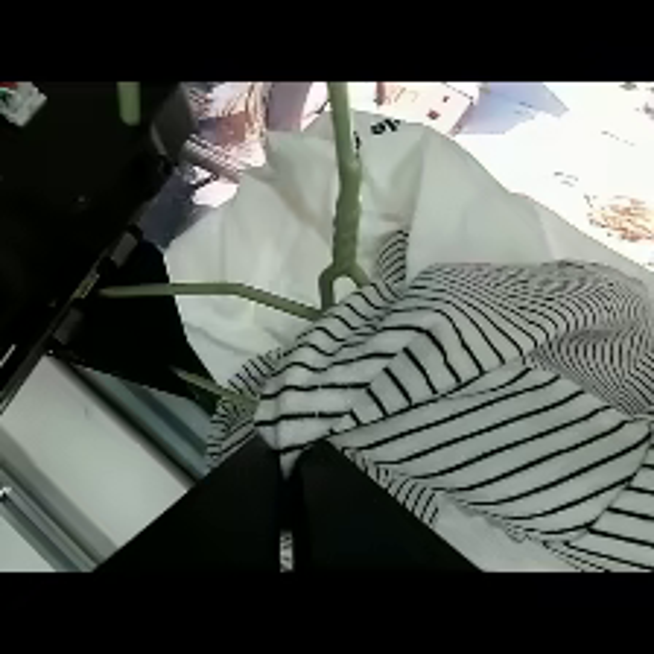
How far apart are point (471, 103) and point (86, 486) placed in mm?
358

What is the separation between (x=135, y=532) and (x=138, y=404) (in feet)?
0.286

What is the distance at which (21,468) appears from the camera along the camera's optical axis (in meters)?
0.478

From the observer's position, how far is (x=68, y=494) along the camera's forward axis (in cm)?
46.9

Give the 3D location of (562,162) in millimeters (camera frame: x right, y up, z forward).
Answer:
(165, 120, 399)

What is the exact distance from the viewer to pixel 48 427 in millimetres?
480

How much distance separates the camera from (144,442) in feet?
1.495

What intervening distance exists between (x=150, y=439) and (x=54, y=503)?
86 millimetres

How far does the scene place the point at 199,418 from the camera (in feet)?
1.464

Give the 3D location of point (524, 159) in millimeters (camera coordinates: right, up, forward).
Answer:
(145, 124, 406)

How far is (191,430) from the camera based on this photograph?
1.463ft

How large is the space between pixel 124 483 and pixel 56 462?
0.055 meters

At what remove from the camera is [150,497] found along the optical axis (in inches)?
17.80

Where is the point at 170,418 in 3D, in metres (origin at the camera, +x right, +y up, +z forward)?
(-0.076, -0.038, 0.451)

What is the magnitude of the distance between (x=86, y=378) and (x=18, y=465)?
0.080 meters

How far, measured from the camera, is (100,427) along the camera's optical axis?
46.7 cm

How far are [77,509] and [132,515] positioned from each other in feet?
0.139

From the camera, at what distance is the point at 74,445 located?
47.2cm
